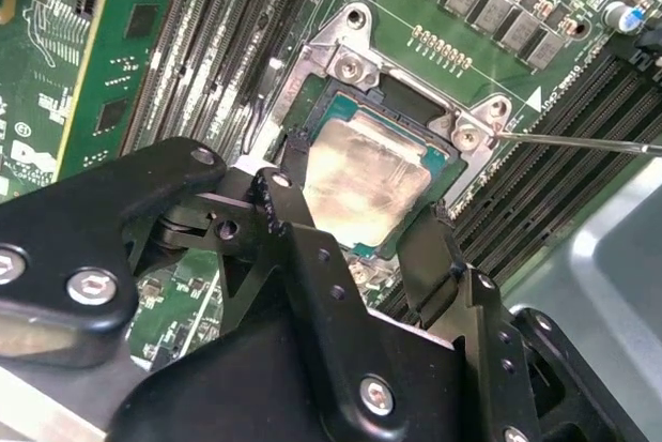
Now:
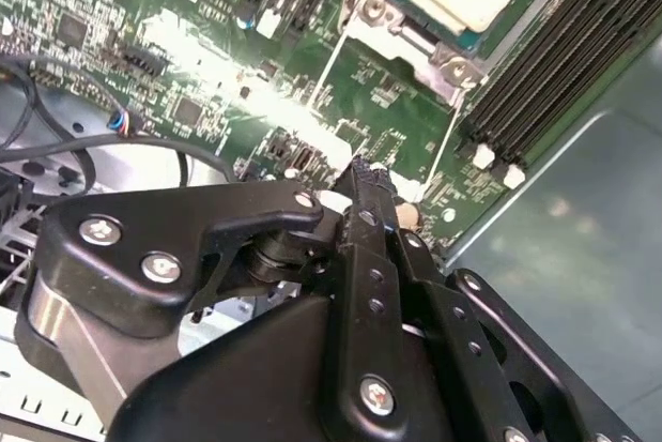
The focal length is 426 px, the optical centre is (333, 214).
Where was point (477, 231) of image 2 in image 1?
hidden
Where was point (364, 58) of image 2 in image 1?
hidden
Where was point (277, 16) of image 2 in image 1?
hidden
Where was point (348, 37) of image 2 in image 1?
hidden
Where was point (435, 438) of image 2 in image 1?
on the gripper
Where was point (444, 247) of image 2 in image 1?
hidden
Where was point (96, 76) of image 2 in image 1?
out of view
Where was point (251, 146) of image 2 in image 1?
[157, 335]
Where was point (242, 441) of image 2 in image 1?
on the gripper
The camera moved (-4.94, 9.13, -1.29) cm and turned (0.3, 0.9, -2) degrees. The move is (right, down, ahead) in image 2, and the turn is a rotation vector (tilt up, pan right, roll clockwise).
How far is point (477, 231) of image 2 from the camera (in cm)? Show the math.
Same point in image 1: hidden, so can't triangulate
Depth ≈ 23.8 cm
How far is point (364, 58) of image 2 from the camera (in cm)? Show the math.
Same point in image 1: hidden, so can't triangulate
Depth ≈ 19.2 cm
